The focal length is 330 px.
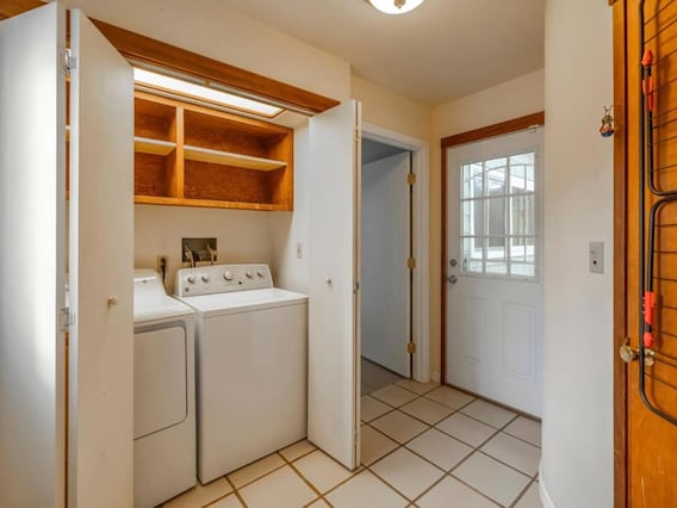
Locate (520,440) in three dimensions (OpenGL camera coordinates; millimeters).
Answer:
(1205, -1235, -2136)

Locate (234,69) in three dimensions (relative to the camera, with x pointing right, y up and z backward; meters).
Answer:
(-0.53, 0.94, -1.68)

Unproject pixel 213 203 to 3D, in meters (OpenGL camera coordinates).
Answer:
(-0.79, 0.32, -2.09)

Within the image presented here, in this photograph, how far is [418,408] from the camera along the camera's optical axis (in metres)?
2.56

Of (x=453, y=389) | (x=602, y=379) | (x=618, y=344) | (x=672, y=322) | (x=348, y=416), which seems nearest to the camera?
(x=672, y=322)

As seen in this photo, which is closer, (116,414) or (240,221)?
(116,414)

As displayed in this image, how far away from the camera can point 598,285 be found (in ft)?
3.99

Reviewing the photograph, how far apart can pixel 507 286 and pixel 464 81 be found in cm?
164

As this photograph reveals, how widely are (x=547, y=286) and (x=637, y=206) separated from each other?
75 centimetres

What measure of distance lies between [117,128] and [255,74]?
76 centimetres

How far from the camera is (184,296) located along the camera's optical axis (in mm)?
2072

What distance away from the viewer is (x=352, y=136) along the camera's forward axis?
1790 millimetres

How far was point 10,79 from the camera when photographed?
3.63 ft

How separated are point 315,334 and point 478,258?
155 cm

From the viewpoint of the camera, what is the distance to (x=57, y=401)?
41.3 inches

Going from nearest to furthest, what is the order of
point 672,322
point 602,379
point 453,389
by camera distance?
1. point 672,322
2. point 602,379
3. point 453,389

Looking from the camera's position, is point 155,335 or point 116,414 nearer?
point 116,414

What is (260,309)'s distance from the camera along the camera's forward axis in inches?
76.4

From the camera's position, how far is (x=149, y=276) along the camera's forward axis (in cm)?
199

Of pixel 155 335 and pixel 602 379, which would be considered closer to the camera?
pixel 602 379

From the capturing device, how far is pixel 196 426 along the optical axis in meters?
1.77

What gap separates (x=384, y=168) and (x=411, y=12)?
160cm

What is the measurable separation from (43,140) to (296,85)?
1.28 meters
